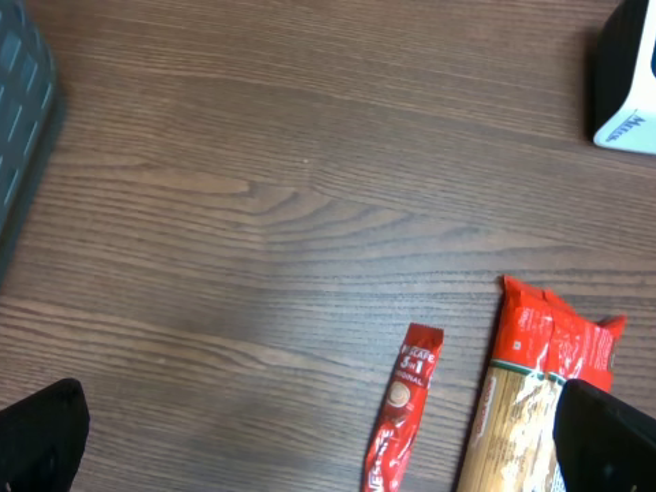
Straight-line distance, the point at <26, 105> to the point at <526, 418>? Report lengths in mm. approx. 405 mm
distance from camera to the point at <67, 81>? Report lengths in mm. approx. 360 mm
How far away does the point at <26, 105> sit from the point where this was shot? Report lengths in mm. approx. 303 mm
